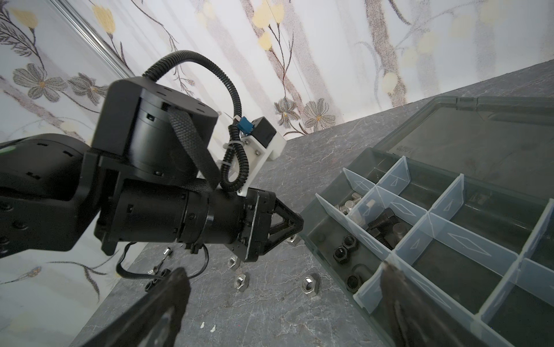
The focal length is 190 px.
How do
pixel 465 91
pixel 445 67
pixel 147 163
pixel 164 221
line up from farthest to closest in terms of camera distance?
1. pixel 445 67
2. pixel 465 91
3. pixel 164 221
4. pixel 147 163

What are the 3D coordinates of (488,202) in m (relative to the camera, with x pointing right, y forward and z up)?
(0.239, 0.228, -0.040)

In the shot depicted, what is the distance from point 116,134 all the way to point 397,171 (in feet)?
1.069

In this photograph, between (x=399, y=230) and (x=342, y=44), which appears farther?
(x=342, y=44)

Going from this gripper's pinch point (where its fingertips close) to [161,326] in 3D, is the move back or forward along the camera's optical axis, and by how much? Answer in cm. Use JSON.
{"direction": "back", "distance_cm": 2.1}

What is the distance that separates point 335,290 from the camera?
0.886 feet

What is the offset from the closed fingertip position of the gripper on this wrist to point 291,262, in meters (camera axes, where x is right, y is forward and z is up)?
(0.014, 0.241, -0.103)

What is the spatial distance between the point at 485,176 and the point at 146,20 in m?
0.877

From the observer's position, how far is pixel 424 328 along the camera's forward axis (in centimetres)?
7.2

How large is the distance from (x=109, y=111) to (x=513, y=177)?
0.428 m

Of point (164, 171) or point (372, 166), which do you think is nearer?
point (164, 171)

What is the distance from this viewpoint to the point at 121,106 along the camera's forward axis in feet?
0.431

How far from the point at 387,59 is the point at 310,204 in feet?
1.229

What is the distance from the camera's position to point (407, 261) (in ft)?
0.752

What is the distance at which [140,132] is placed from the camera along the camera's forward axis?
136mm

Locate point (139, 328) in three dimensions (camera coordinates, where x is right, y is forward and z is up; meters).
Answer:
(-0.046, 0.062, -0.048)

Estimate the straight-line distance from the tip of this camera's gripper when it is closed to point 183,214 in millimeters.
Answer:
119

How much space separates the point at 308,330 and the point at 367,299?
9.7cm

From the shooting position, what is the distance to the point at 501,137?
0.963 feet

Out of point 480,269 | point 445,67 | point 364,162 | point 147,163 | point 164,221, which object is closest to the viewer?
point 147,163

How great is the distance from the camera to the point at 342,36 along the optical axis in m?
0.462

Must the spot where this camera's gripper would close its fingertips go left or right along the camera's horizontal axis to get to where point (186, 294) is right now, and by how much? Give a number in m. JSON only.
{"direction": "left", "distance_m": 0.046}

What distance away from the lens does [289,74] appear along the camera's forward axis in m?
0.560

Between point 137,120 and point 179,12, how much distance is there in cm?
58.6

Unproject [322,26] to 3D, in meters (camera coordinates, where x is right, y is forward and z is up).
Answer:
(0.089, 0.462, 0.309)

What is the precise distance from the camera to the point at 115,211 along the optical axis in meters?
0.145

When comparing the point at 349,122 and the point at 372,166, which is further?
the point at 349,122
